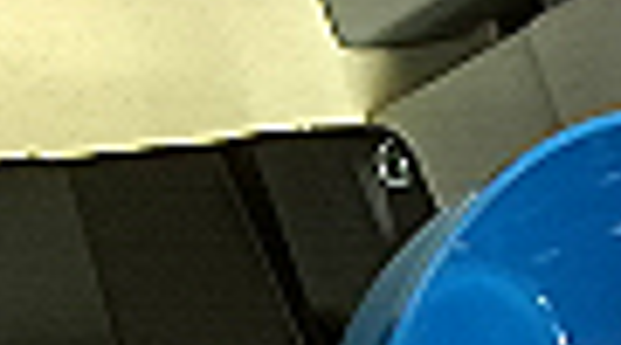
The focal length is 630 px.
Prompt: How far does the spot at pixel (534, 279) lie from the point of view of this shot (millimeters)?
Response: The spot at pixel (534, 279) sits about 211 millimeters away.

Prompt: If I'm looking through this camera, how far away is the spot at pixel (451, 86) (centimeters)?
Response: That's 98.2 centimeters.

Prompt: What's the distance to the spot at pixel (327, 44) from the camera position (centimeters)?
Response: Approximately 105.6 centimeters.

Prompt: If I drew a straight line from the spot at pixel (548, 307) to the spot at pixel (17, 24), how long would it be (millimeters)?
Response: roughly 781 millimeters

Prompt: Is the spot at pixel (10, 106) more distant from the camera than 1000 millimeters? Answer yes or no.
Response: no

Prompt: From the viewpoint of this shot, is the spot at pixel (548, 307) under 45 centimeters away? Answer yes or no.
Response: yes

